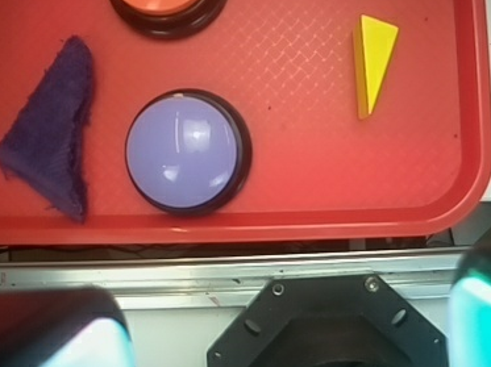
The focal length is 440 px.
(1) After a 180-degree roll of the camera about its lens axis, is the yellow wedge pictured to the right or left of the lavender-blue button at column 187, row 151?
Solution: Left.
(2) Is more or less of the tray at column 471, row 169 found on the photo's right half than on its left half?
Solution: More.
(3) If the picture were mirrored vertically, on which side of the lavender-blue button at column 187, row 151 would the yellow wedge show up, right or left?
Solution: Right.
